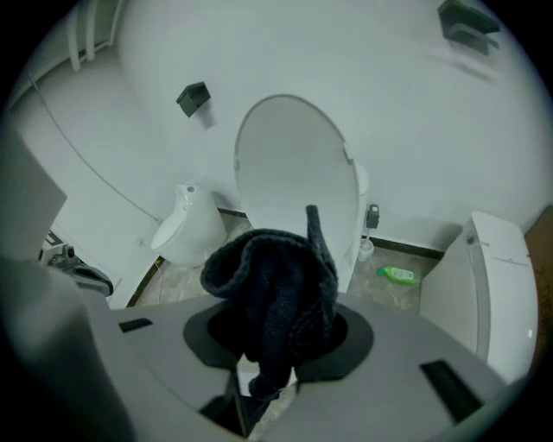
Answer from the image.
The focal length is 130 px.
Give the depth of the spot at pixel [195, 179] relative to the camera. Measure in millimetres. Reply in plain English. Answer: From where the picture was taken, the spot at pixel [195, 179] is about 1150 mm away.
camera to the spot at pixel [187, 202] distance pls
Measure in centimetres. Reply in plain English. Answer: The spot at pixel [187, 202] has a depth from the camera of 82.9 cm.
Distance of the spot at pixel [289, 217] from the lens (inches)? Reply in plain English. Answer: Measured from the camera, the spot at pixel [289, 217] is 14.7 in away.
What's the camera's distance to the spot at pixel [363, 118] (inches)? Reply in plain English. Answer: The spot at pixel [363, 118] appears at a camera distance of 13.0 in.
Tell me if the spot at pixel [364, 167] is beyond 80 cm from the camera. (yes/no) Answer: No.
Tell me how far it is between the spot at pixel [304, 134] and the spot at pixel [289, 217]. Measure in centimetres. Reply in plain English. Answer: The spot at pixel [304, 134] and the spot at pixel [289, 217] sit about 22.2 cm from each other.
